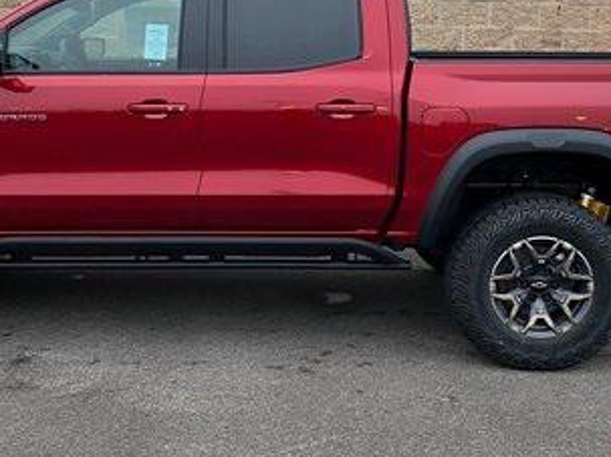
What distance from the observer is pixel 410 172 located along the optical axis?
15.0 feet

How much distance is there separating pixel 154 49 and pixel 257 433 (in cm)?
195

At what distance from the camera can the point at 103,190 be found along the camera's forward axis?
452 cm

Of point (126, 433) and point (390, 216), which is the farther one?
point (390, 216)

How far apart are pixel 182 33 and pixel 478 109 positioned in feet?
5.00

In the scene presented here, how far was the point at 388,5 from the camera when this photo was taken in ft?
15.3

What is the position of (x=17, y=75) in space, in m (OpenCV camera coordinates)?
(-1.41, -0.75, 4.42)

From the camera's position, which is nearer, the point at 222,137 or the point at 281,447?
the point at 281,447

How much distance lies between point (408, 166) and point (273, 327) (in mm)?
1310

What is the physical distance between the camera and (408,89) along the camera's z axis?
14.8 ft

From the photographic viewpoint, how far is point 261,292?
19.6 feet

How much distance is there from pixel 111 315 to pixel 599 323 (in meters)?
2.66

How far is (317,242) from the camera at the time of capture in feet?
15.4

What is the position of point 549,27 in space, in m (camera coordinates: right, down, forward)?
(2.22, -1.84, 8.36)

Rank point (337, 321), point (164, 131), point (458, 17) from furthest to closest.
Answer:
point (458, 17) → point (337, 321) → point (164, 131)

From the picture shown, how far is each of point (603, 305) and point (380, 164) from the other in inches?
50.1

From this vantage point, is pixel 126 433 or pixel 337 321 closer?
pixel 126 433

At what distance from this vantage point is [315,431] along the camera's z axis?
3881 millimetres

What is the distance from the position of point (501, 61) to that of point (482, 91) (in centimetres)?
23

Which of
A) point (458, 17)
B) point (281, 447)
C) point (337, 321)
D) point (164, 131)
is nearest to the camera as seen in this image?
point (281, 447)

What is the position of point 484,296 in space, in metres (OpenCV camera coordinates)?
(0.87, 0.33, 4.61)

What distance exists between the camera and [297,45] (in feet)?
15.1

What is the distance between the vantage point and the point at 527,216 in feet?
14.9
